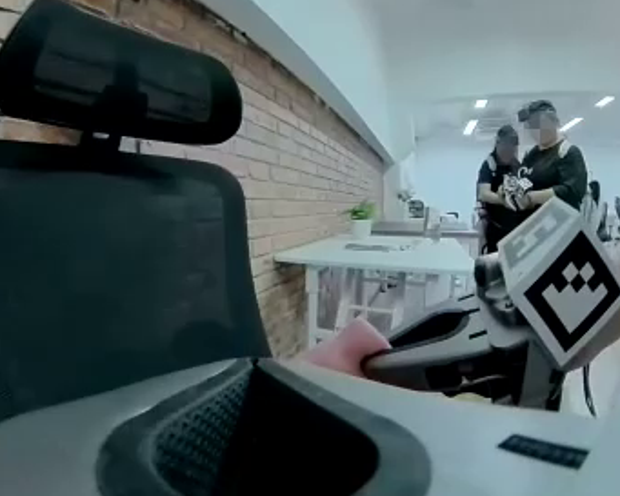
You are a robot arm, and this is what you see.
### How far do you reckon the spot at pixel x=19, y=229 is from the spot at pixel x=339, y=260 in cm?
82.2 cm.

### Report the point-to-point distance between the spot at pixel x=364, y=253 and the spot at pixel x=451, y=166. Give it in cm.
390.4 cm.

### Quick one: depth of the spot at pixel x=353, y=37 in cm?
151.7 cm.

### What's the depth of the spot at pixel x=64, y=35 in this frame in cm?
17.7 cm.

### Taking depth into account, what's the distance between the spot at pixel x=64, y=35 and the spot at pixel x=353, y=37 in cm?
184.4 cm.

### How far away from the viewer does the spot at pixel x=451, y=166 sit in cm?
409.3 cm.

### Which one is deeper in the image, the spot at pixel x=364, y=253 or the spot at pixel x=150, y=347?
The spot at pixel x=364, y=253.

